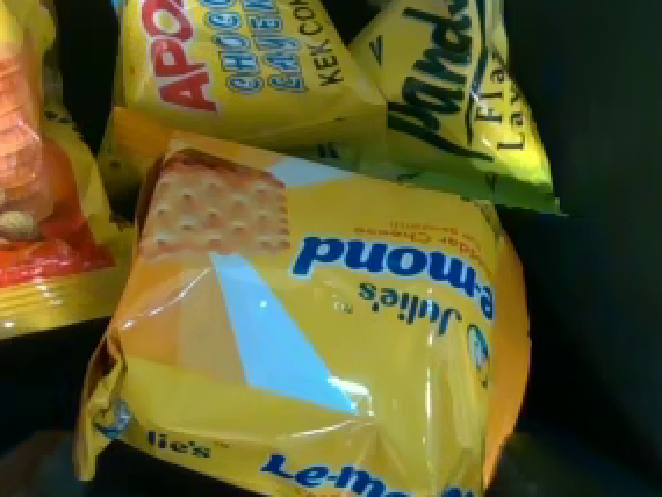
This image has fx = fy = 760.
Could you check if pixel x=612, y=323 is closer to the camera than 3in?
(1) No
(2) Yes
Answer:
1
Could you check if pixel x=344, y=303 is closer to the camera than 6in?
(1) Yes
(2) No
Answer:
1
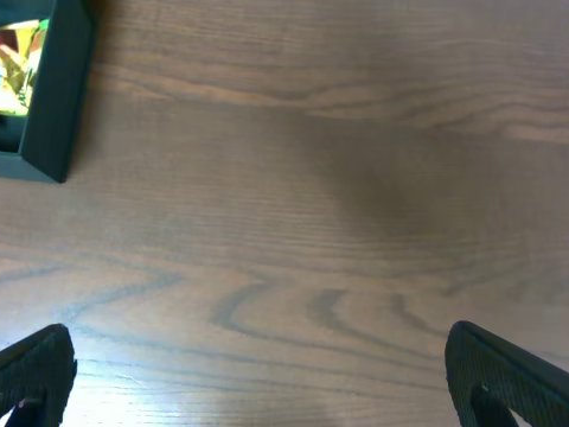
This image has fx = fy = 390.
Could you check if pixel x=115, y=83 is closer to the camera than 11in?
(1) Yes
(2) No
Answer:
2
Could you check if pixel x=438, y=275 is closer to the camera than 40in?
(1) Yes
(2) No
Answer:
1
